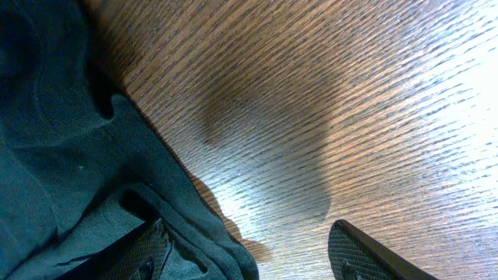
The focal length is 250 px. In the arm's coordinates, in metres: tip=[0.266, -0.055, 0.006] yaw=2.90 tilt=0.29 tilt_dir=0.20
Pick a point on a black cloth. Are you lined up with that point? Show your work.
Black cloth: at (85, 155)
Spot straight below the gripper: (256, 200)
Gap right in the picture ≈ -0.080 m
Gap up in the picture ≈ 0.012 m
Picture right, in the arm's axes = (cos(yaw), sin(yaw)) = (cos(2.90), sin(2.90)) = (-0.971, 0.239)
Picture up, in the arm's axes = (-sin(yaw), cos(yaw)) = (-0.239, -0.971)
Move = gap right * picture right + gap up * picture up = -0.080 * (-0.971, 0.239) + 0.012 * (-0.239, -0.971) = (0.075, -0.031) m
Goal = tip + move = (0.266, -0.055) + (0.075, -0.031) = (0.341, -0.086) m
Distance to move = sqrt(0.075^2 + (-0.031)^2) = 0.081 m
Lined up (within 0.02 m)? 0.081 >= 0.02, so no
